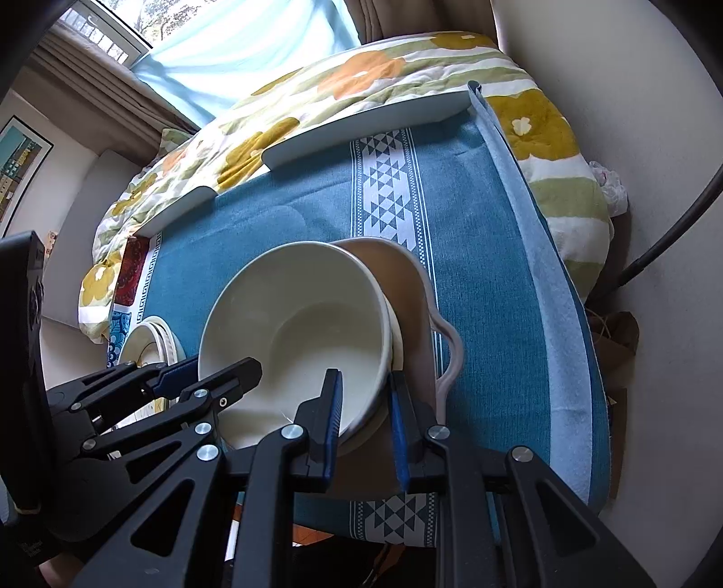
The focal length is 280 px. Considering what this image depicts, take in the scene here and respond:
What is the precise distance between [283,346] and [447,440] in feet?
0.37

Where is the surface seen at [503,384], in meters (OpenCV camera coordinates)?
(0.087, 0.047, 0.152)

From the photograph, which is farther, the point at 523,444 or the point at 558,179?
the point at 558,179

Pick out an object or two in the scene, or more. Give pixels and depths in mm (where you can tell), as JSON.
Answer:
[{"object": "blue cloth", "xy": [488, 272], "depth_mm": 176}, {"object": "tan handled dish", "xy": [406, 281], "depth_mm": 129}, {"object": "flowered quilt", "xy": [361, 77], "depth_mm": 574}, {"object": "smaller cream bowl", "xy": [396, 335]}]

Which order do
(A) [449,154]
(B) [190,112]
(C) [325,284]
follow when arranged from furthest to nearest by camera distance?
(B) [190,112] → (A) [449,154] → (C) [325,284]

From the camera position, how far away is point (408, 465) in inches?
2.61

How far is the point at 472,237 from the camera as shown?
18.7 centimetres

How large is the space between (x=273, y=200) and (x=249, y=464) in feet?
0.92

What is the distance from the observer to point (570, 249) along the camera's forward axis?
1.044 feet

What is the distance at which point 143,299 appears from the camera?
14.04 inches

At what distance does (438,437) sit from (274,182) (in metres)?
0.31

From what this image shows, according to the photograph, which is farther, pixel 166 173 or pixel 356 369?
pixel 166 173

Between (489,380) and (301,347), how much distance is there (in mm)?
116

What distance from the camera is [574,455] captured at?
10.9 cm

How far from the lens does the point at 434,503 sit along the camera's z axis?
5.52 inches

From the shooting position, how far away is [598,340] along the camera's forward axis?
41.4 cm

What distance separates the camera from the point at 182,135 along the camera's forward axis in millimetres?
1059

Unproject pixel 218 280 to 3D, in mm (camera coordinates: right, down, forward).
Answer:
(-163, -32, 282)
